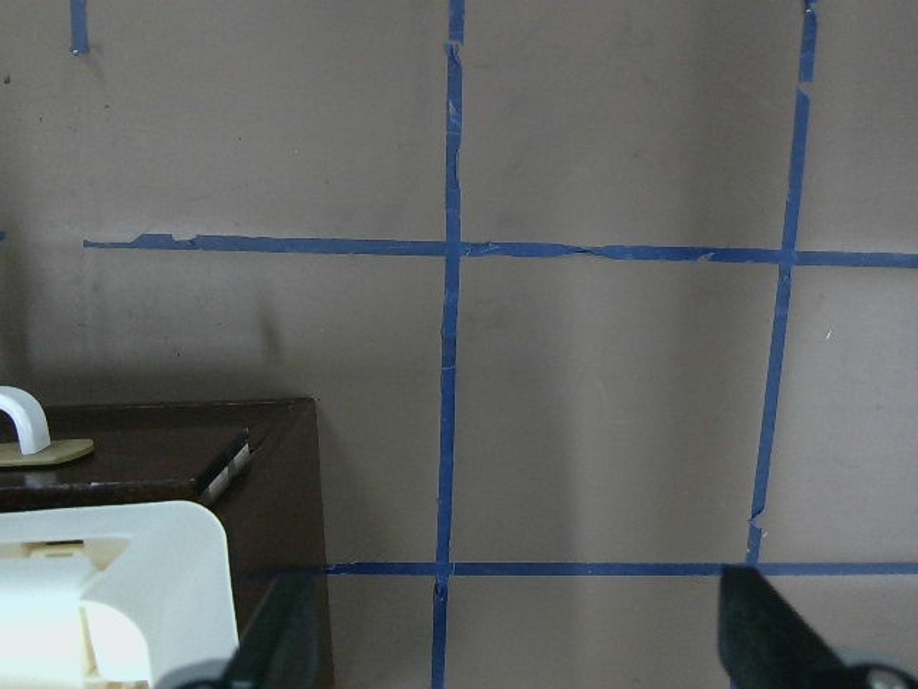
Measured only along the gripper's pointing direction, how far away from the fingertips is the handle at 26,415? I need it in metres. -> 0.19 m
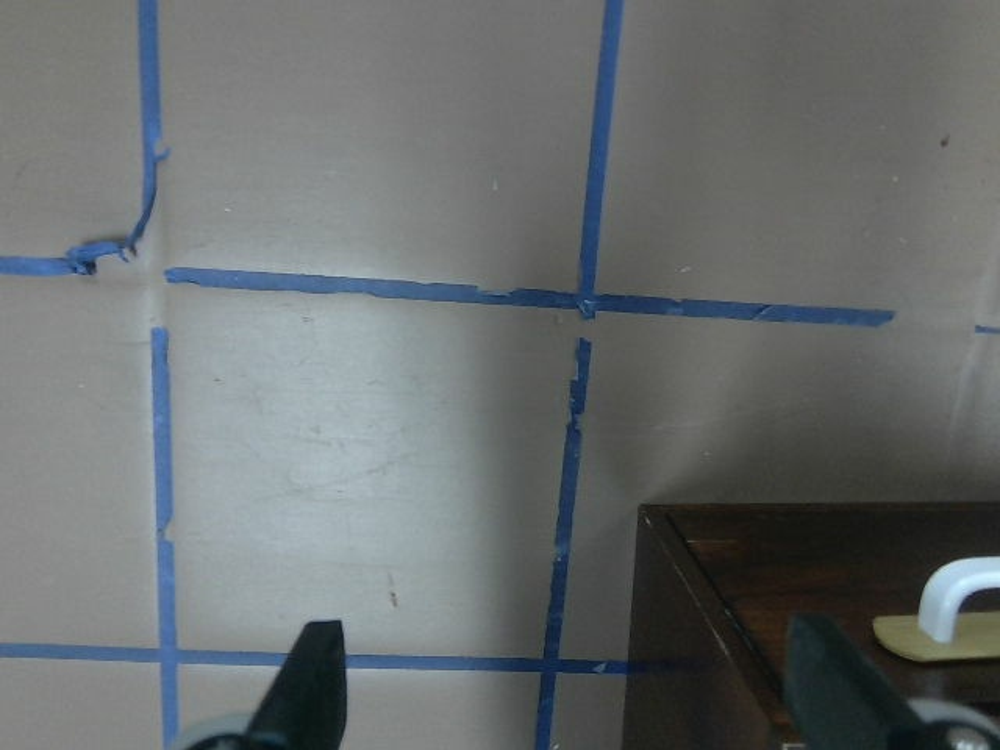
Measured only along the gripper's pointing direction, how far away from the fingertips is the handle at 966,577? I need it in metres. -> 0.13 m
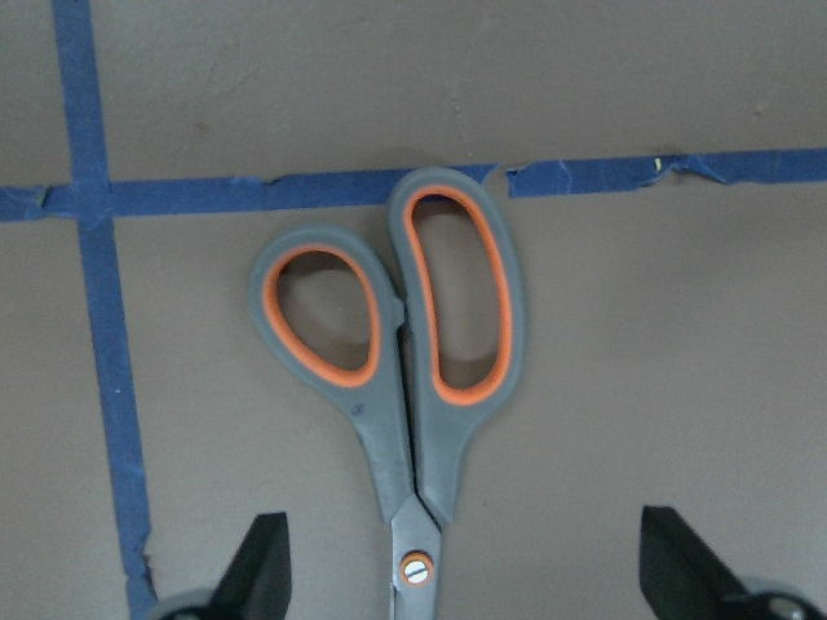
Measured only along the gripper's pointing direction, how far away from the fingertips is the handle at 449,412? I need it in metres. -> 0.02 m
